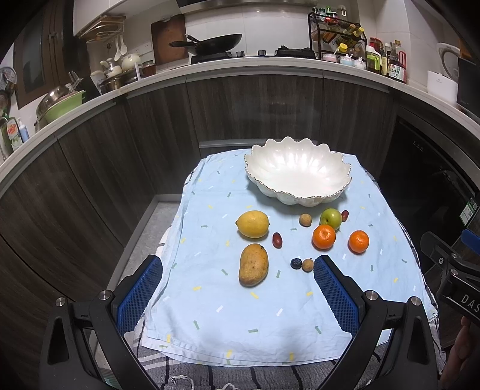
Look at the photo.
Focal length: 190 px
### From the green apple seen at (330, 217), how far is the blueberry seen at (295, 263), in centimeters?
11.9

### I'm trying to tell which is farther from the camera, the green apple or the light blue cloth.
green apple

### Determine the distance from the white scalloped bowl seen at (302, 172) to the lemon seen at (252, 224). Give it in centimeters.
26.7

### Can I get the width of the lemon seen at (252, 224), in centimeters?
5.8

